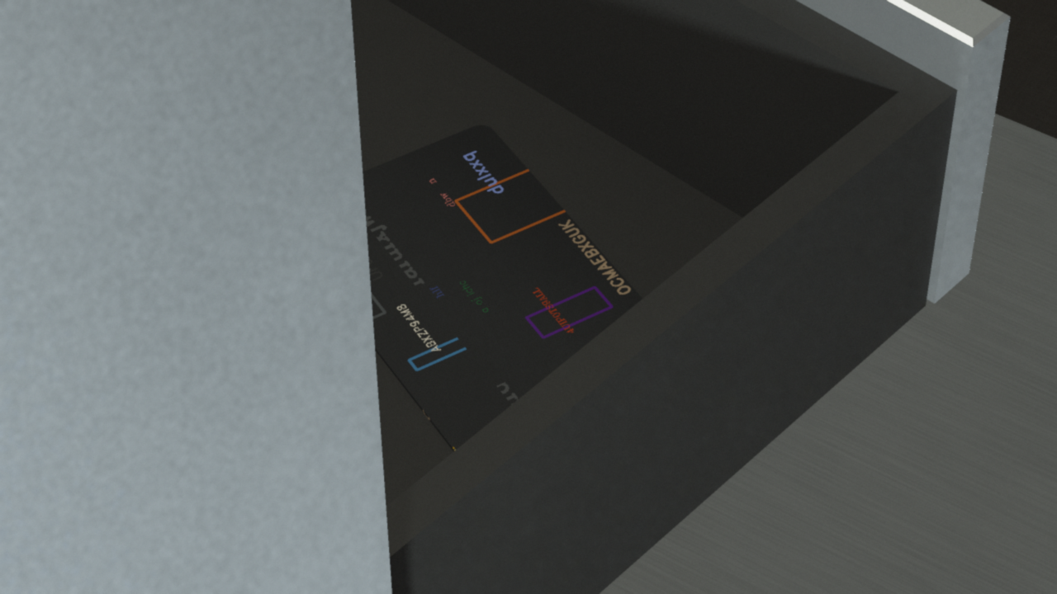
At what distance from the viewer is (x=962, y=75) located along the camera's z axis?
51.1 cm

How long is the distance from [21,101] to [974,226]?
304mm

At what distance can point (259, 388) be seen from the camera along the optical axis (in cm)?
34.7

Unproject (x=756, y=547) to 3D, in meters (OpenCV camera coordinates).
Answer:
(0.064, 0.070, 0.747)

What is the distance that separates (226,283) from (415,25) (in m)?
0.293

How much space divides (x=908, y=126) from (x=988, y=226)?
335mm

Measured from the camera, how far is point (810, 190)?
49.5cm

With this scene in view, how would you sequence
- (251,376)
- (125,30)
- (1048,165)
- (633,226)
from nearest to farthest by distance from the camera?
(125,30) < (251,376) < (633,226) < (1048,165)

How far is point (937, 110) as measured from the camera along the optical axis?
0.512 metres

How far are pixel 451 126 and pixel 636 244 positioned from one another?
0.055 m

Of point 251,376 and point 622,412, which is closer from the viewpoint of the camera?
point 251,376

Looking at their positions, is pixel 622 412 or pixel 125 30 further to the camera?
pixel 622 412

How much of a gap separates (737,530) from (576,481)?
283 mm

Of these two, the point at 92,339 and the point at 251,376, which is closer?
the point at 92,339

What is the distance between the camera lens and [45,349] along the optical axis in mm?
309

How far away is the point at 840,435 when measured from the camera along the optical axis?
776 millimetres

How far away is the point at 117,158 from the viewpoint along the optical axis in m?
0.301

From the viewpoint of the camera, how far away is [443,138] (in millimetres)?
590

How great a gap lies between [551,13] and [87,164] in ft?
0.956

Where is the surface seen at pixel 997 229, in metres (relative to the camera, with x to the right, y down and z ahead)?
(0.146, -0.021, 0.834)

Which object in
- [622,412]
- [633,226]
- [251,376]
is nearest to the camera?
[251,376]

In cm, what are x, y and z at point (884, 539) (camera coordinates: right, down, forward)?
(10.0, 6.8, 74.9)

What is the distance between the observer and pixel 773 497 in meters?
0.760
